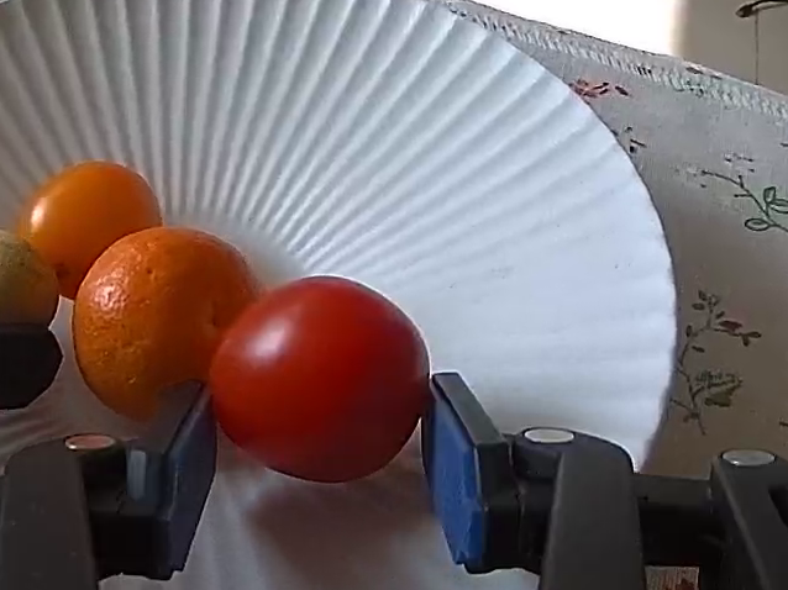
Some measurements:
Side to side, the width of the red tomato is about 3.1 centimetres.
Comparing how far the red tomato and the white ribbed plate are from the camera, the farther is the white ribbed plate.
